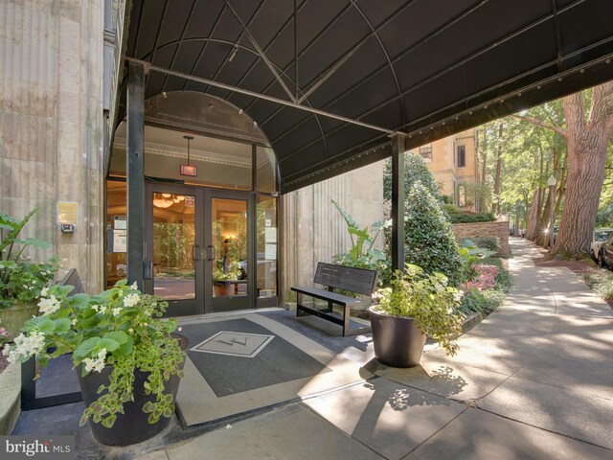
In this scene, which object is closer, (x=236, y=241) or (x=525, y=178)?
(x=236, y=241)

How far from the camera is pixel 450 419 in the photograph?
278 cm

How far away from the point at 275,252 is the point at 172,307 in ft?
8.55

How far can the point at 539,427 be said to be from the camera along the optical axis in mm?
2666

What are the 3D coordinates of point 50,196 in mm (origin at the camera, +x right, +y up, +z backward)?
(-4128, 532, -4953)

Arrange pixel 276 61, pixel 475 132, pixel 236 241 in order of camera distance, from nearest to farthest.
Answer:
pixel 276 61
pixel 236 241
pixel 475 132

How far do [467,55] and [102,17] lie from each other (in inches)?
255

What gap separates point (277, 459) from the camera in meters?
2.26

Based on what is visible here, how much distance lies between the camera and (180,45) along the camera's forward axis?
4297 millimetres

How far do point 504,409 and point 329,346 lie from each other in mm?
2370

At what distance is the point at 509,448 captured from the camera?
2383 mm

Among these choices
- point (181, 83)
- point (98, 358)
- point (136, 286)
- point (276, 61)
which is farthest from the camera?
point (181, 83)

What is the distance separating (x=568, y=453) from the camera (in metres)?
2.35

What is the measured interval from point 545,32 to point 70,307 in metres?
5.09

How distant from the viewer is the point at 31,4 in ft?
16.3

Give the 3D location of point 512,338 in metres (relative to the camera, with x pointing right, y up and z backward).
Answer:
(3.41, -1.79, -5.07)

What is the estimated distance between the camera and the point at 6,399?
258 centimetres

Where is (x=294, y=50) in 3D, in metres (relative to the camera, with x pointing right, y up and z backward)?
(-0.17, 2.57, -4.40)

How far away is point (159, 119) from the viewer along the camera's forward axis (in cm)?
643

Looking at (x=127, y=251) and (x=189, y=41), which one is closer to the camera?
(x=127, y=251)

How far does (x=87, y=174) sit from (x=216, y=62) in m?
2.92

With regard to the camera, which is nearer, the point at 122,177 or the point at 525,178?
the point at 122,177

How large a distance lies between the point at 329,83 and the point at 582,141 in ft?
44.5
